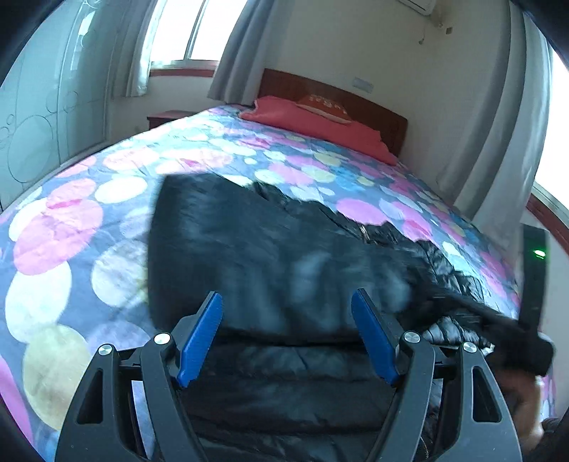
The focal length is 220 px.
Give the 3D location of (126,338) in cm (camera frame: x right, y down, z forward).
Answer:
(-13.9, 8.7, 13.7)

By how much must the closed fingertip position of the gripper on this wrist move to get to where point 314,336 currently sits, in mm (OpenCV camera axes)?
(22, 41, 25)

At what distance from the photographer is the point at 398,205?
0.582 m

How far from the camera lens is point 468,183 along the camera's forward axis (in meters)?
0.687

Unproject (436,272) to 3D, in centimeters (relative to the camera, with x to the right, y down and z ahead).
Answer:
(26.8, 6.0, 32.1)

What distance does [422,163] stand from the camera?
1248 mm

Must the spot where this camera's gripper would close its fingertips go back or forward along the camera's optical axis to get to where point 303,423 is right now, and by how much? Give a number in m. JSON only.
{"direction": "back", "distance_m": 0.024}

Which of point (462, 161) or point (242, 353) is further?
point (462, 161)

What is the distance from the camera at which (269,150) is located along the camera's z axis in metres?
0.669

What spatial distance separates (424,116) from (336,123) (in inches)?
30.60

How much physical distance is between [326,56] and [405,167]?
1.044 metres

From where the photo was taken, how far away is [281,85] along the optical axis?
131.1cm

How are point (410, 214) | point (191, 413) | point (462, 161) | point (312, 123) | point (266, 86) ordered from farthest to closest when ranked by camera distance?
point (266, 86), point (312, 123), point (462, 161), point (410, 214), point (191, 413)

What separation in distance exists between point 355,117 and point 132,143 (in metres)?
1.514

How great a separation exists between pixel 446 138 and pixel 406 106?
0.640 metres

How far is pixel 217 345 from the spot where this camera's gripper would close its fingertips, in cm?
6.6

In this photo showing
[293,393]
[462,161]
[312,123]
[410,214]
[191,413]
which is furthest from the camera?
[312,123]

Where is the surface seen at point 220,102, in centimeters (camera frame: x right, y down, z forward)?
(-51.8, -106.8, 141.4)

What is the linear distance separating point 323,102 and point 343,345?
4.501ft

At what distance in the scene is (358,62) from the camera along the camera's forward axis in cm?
122.5

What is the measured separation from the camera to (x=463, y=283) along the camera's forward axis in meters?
0.298

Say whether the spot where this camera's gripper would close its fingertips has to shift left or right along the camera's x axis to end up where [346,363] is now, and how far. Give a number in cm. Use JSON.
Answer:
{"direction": "right", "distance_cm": 5.0}

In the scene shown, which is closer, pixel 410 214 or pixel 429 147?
pixel 410 214

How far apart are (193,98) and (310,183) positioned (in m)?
1.547

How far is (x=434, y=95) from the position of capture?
3.514 ft

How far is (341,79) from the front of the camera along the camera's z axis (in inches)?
52.03
